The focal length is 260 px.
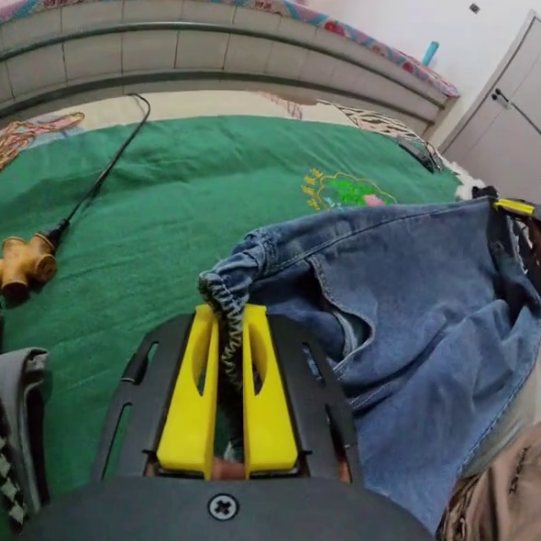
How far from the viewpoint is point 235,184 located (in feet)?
1.509

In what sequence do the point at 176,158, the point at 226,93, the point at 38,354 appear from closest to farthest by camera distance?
the point at 38,354
the point at 176,158
the point at 226,93

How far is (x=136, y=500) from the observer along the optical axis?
3.6 centimetres

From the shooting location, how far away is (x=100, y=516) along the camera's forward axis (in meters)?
0.030

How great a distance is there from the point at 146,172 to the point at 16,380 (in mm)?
378

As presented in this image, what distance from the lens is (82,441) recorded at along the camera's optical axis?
180mm

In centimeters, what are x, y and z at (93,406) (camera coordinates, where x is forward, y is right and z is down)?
(20.5, -18.5, 14.0)

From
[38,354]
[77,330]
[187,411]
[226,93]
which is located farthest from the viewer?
[226,93]

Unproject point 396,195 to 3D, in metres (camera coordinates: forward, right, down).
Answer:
(0.653, 0.340, -0.206)

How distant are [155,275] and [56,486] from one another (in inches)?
11.07

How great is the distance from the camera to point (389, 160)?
0.772 metres

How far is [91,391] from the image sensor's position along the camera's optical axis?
21.2 cm

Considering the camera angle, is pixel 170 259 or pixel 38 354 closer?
pixel 38 354

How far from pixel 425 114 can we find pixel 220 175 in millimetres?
2693

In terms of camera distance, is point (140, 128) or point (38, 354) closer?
point (38, 354)

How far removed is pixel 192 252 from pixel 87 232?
0.531 ft

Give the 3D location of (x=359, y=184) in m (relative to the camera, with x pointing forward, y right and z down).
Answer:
(0.608, 0.220, -0.211)

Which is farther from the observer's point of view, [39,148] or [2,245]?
[39,148]

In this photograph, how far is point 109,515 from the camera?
3.1cm

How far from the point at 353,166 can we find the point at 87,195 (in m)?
0.609

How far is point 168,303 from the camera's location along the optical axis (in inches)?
11.65

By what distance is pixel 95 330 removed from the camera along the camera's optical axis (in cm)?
24.9
